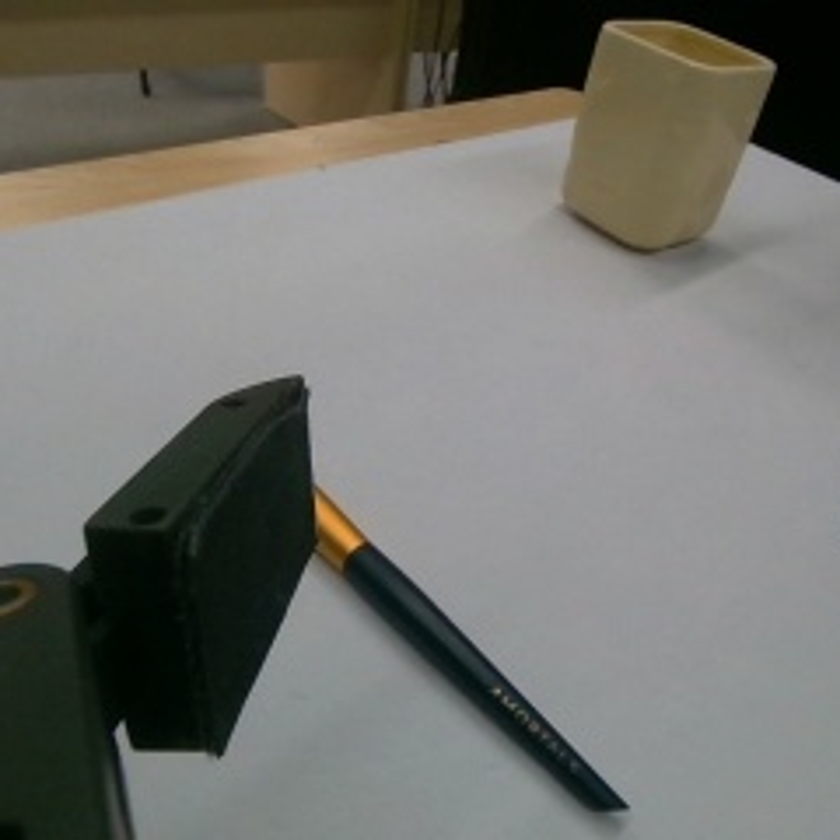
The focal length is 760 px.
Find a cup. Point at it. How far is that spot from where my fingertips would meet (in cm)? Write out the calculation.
Where the fingertips would meet: pixel (575, 433), depth ~ 11.2 cm
Cup: pixel (673, 82), depth ~ 39.8 cm
Forward = object depth - fingertip depth = 39.8 - 11.2 = 28.6 cm
Right of the fingertips ~ 7.7 cm
Down from the fingertips ~ -18.0 cm
Total distance = sqrt(forward**2 + right**2 + down**2) = sqrt(28.6**2 + 7.7**2 + (-18.0)**2) = 34.7 cm
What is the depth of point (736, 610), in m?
0.262
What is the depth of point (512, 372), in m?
0.343
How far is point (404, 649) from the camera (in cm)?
22.5
